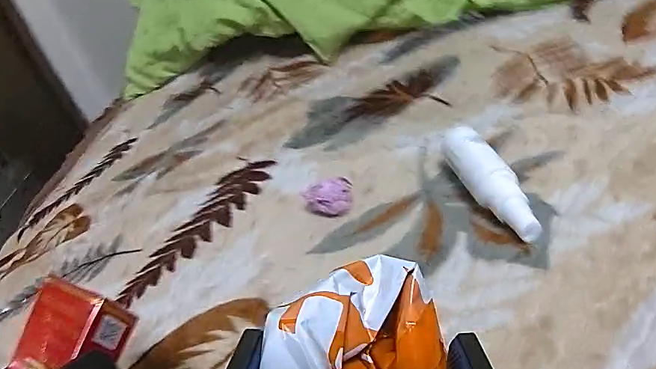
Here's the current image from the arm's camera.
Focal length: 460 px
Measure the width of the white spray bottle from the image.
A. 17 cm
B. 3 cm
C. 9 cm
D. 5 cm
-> B
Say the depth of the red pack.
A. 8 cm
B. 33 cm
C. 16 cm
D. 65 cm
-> C
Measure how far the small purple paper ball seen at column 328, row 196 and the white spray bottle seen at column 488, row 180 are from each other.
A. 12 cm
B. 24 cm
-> A
